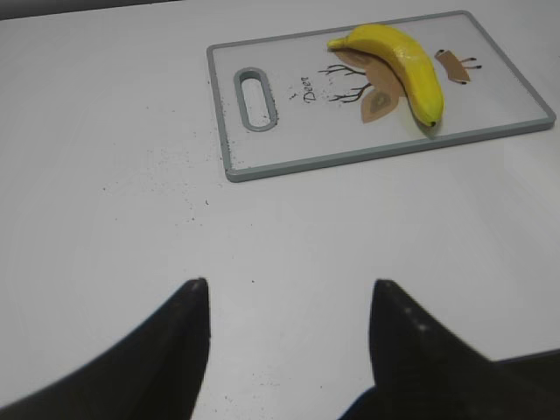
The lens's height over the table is 34.6 cm.
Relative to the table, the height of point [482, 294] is 0.0 cm.
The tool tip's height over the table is 22.9 cm.
